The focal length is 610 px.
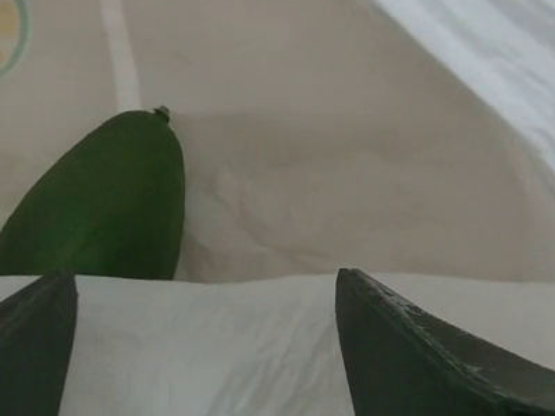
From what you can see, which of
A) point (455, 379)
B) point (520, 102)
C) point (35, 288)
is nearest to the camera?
point (455, 379)

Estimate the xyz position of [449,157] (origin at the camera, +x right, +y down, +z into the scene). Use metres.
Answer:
(0.062, -0.018, 0.226)

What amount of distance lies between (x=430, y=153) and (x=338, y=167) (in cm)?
3.3

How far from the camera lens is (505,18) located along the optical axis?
227mm

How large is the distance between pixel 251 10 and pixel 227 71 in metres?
0.026

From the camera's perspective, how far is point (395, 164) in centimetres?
22.5

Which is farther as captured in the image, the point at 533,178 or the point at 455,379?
the point at 533,178

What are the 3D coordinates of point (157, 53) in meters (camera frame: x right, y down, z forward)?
(-0.047, -0.061, 0.231)

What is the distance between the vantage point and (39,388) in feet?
0.374

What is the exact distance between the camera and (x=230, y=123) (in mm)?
228

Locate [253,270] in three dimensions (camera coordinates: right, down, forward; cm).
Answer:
(-0.9, 2.3, 22.0)

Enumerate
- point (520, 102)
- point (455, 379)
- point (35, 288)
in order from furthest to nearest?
point (520, 102)
point (35, 288)
point (455, 379)

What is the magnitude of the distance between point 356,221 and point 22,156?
0.131 meters

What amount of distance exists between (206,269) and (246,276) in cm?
1.5

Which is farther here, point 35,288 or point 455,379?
point 35,288

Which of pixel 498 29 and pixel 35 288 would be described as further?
pixel 498 29

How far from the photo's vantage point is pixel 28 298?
0.112m

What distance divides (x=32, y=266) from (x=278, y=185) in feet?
0.304

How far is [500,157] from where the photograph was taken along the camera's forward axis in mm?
226

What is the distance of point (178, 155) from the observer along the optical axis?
208mm

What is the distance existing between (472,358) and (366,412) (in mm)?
38

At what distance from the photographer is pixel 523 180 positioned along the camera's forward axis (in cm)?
22.5

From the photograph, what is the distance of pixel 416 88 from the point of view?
9.01 inches
